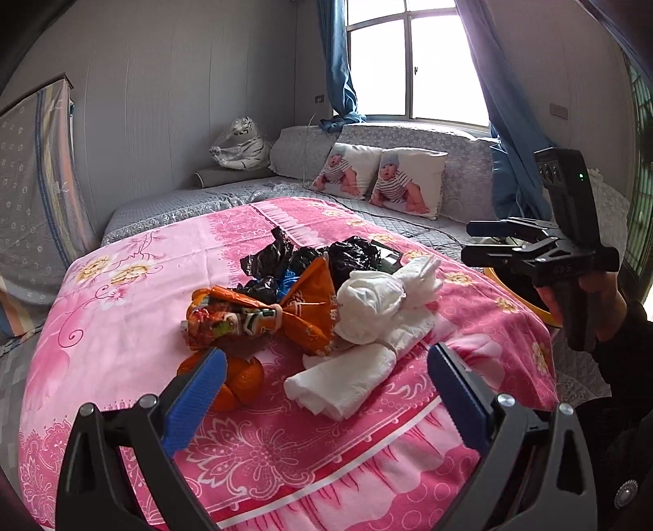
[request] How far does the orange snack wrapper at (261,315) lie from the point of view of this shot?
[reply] The orange snack wrapper at (261,315) sits about 184 millimetres away.
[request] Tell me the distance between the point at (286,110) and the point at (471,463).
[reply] Best guess: 2985 millimetres.
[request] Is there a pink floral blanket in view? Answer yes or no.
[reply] yes
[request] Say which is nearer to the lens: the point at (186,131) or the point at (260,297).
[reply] the point at (260,297)
